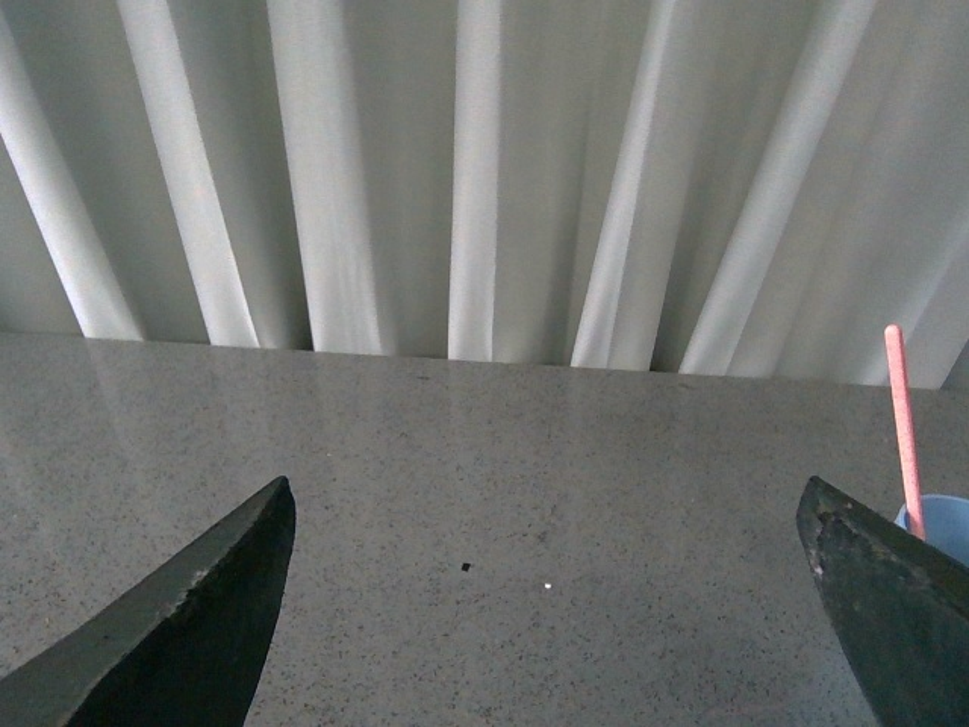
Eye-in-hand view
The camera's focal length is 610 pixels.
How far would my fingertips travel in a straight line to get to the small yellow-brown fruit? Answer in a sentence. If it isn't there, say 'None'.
None

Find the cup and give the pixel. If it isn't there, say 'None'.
(939, 520)

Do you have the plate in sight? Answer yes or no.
no

